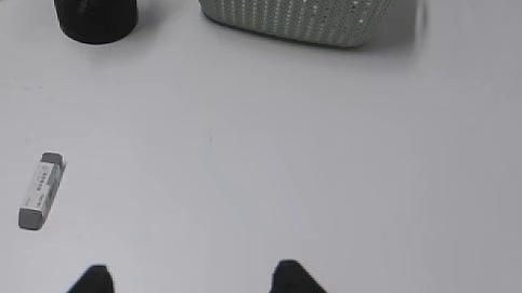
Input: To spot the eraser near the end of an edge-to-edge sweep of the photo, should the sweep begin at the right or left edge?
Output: right
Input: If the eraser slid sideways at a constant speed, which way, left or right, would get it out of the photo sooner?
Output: left
